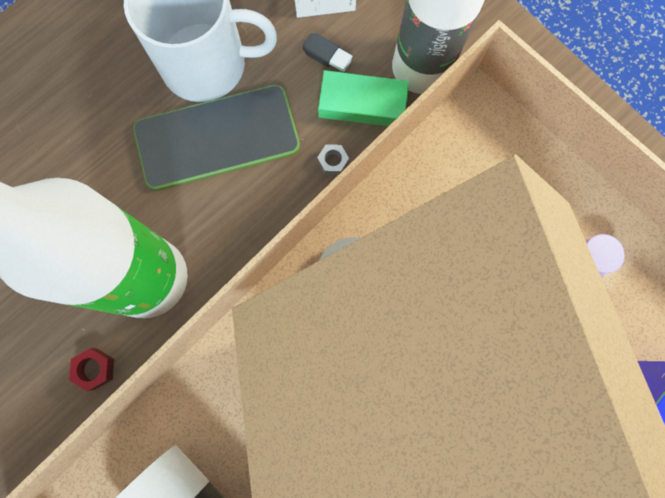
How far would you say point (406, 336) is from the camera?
346 millimetres

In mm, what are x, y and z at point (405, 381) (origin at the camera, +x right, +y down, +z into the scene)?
(43, 78, 339)

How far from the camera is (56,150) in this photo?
21.90 inches

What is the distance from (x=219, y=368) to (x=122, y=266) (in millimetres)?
177

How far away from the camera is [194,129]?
21.76 inches

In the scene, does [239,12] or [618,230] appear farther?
[618,230]

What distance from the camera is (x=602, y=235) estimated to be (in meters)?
0.52

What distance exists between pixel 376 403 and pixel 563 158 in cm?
33.9

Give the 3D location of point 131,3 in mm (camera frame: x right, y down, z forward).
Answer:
(-168, -206, 483)

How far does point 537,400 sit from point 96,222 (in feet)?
0.87

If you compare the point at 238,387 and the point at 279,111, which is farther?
the point at 279,111

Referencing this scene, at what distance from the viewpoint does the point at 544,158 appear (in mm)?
556

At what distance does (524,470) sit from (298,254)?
0.30 meters

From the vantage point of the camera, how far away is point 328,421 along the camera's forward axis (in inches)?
14.48

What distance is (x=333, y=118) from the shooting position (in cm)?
56.1

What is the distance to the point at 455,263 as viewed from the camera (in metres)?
0.34

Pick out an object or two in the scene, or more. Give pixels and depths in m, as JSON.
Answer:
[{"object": "plug", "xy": [326, 51], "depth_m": 0.561}, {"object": "mug", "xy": [204, 56], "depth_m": 0.490}, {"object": "nut", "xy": [81, 363], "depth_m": 0.509}]

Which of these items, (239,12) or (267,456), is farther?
(239,12)
